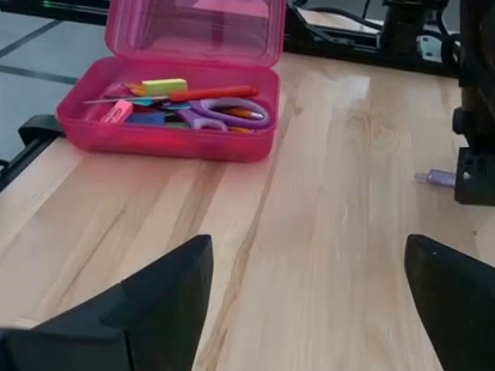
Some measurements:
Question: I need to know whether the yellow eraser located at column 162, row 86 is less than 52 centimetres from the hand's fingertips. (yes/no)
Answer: Yes

